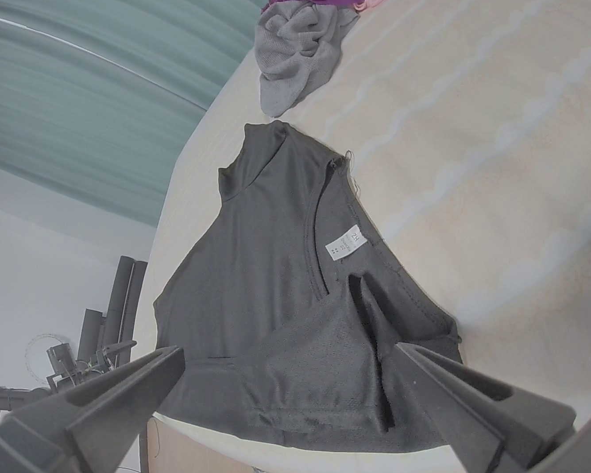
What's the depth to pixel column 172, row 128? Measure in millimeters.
1584 mm
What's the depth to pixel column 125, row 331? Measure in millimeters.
1720 mm
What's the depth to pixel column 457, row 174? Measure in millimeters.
136 mm
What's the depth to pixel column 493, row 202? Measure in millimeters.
115 mm
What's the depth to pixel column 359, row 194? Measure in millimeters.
197 mm
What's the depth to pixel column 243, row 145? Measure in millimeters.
438 mm
